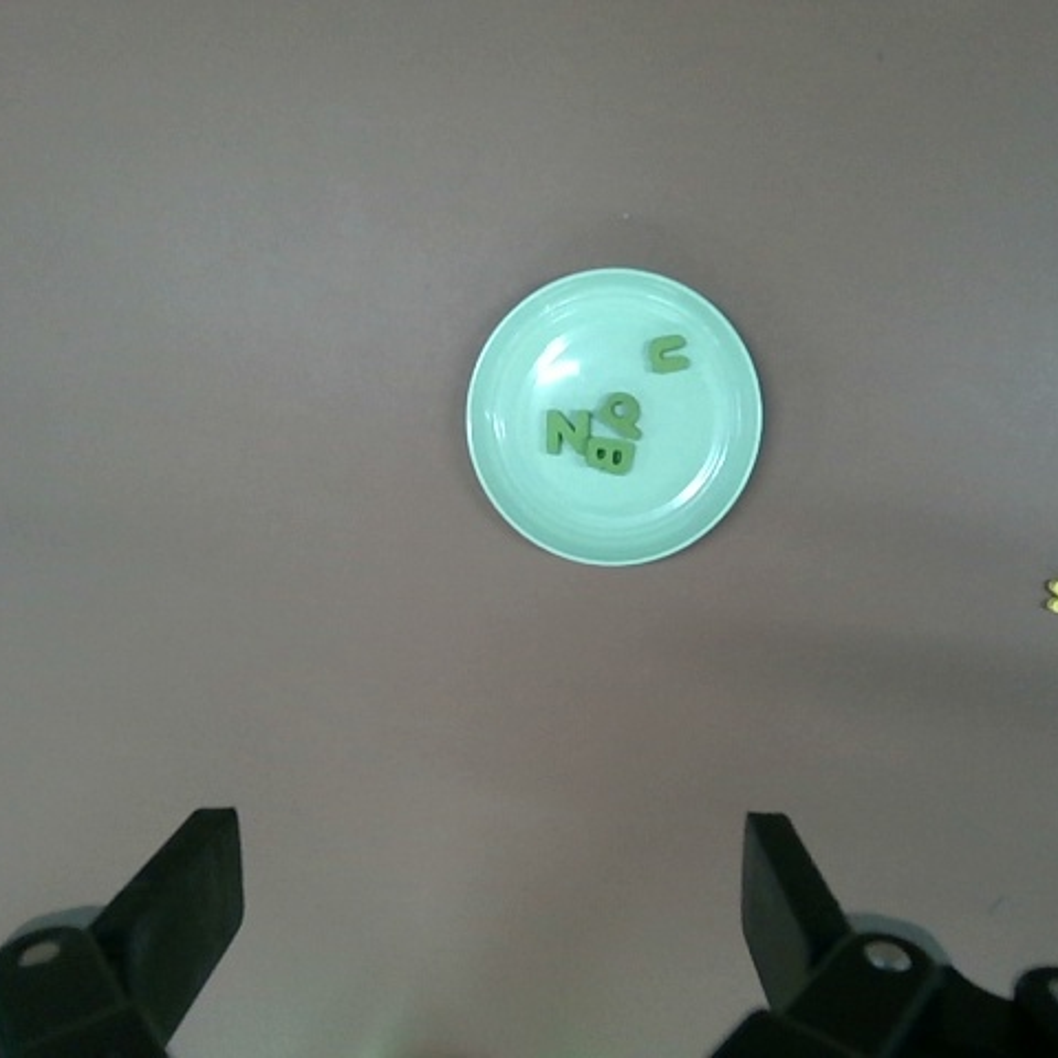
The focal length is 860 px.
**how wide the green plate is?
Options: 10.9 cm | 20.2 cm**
20.2 cm

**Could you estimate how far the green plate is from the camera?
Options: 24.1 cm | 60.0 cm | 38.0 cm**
60.0 cm

